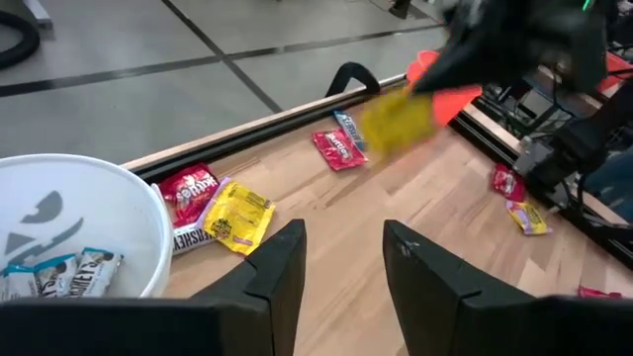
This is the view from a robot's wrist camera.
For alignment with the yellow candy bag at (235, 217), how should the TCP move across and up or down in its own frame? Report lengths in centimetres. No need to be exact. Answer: Left: 11 cm / down: 11 cm.
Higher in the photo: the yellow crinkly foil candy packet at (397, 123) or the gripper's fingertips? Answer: The yellow crinkly foil candy packet at (397, 123).
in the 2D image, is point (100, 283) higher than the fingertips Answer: No.
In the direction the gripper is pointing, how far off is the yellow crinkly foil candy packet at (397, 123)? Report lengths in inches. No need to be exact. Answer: Around 8 in.
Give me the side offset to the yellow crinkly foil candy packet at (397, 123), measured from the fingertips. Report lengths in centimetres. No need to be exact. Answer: Right: 6 cm.
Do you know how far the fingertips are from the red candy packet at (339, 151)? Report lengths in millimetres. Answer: Around 417 mm.
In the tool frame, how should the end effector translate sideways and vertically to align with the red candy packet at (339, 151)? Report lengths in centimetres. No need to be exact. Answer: Right: 2 cm / down: 8 cm.
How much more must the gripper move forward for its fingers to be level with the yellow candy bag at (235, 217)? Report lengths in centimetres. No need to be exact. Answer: Around 24 cm.
